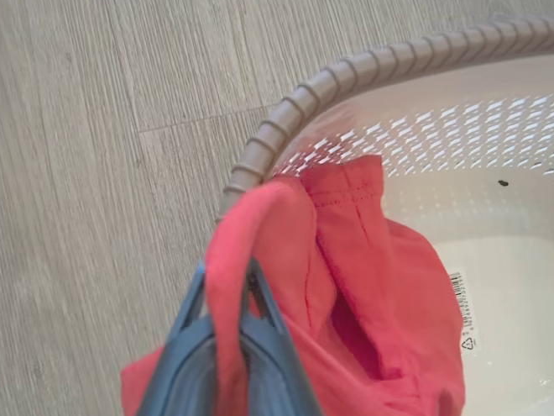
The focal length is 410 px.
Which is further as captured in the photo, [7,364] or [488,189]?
[488,189]

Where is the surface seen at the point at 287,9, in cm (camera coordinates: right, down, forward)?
(0.7, -15.1, 31.5)

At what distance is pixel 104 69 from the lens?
282 millimetres

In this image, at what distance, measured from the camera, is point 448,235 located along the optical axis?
0.31 m

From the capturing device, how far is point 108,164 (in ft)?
0.90

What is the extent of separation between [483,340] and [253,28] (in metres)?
0.28

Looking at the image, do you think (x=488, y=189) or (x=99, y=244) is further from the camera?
(x=488, y=189)

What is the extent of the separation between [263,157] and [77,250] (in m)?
0.19

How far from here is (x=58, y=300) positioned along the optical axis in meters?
0.26

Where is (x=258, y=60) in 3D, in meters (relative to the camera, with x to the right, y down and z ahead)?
(-0.014, -0.110, 0.305)

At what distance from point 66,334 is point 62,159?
11.9 centimetres

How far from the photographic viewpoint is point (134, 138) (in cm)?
28.1

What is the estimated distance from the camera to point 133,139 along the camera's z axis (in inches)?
11.04

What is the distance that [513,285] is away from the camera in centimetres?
31.3

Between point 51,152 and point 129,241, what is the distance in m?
0.08

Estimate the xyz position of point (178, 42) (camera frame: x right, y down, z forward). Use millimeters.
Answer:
(-73, -121, 295)

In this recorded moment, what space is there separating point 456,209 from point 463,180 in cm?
2.2

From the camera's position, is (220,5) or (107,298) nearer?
(107,298)

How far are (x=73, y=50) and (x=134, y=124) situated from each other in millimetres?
68

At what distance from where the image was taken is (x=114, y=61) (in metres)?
0.28

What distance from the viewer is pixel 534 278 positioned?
316 millimetres
